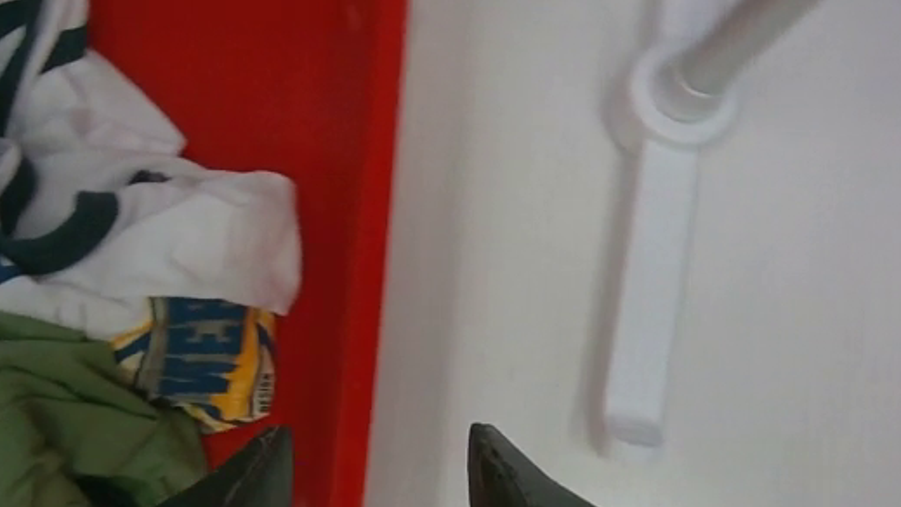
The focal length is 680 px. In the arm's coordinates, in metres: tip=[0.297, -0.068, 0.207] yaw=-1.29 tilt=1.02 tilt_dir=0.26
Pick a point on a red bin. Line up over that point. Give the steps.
Red bin: at (365, 198)
Going straight down, the gripper lands at: (373, 448)
Error right in the picture ≈ -0.002 m
Error up in the picture ≈ 0.100 m
Picture right, in the arm's axes = (cos(yaw), sin(yaw)) = (cos(-1.29), sin(-1.29)) = (0.277, -0.961)
Picture up, in the arm's axes = (-sin(yaw), cos(yaw)) = (0.961, 0.277)
Move = error right × picture right + error up × picture up = -0.002 × (0.277, -0.961) + 0.100 × (0.961, 0.277) = (0.096, 0.030) m
New position = tip + move = (0.297, -0.068) + (0.096, 0.030) = (0.393, -0.038) m
Length of the move = √(0.096² + 0.030²) = 0.101 m
Lined up before moving (within 0.02 m)? 0.101 ≥ 0.02, so no
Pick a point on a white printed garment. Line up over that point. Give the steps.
White printed garment: at (70, 198)
Going straight down, the gripper lands at: (373, 448)
Error right in the picture ≈ -0.135 m
Error up in the picture ≈ 0.112 m
Picture right, in the arm's axes = (cos(yaw), sin(yaw)) = (cos(-1.29), sin(-1.29)) = (0.277, -0.961)
Picture up, in the arm's axes = (-sin(yaw), cos(yaw)) = (0.961, 0.277)
Move = error right × picture right + error up × picture up = -0.135 × (0.277, -0.961) + 0.112 × (0.961, 0.277) = (0.070, 0.161) m
New position = tip + move = (0.297, -0.068) + (0.070, 0.161) = (0.367, 0.093) m
Length of the move = √(0.070² + 0.161²) = 0.176 m
Lined up before moving (within 0.02 m)? 0.176 ≥ 0.02, so no
